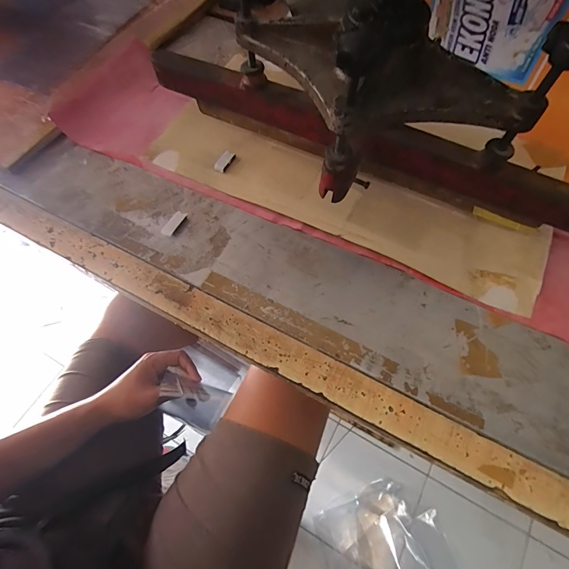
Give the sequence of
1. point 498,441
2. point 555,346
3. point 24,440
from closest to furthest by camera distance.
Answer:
point 498,441, point 555,346, point 24,440

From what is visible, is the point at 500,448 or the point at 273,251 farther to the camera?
the point at 273,251

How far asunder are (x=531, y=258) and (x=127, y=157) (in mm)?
460

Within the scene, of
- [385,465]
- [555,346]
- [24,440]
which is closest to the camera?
[555,346]

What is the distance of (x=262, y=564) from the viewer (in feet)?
1.229

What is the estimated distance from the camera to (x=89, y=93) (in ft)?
1.385

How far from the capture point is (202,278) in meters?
0.339

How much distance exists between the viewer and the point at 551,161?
40.3cm

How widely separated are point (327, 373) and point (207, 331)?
0.117m

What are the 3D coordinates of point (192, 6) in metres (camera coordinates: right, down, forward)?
(-0.145, -0.437, 0.533)

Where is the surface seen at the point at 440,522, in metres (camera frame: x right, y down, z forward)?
(0.442, 0.676, 0.977)

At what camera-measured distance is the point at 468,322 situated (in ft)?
1.037

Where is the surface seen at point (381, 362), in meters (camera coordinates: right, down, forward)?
(0.086, 0.068, 0.301)

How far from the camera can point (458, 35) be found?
0.448 meters

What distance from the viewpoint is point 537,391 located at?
290 millimetres

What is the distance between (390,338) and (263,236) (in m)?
0.162

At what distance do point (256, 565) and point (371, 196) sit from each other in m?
0.416

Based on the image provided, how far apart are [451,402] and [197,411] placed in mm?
368

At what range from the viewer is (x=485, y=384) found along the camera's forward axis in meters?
0.293

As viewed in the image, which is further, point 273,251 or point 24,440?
point 24,440

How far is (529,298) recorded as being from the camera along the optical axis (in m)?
0.324

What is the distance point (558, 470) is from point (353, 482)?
82.6 centimetres

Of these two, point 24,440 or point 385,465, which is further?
point 385,465
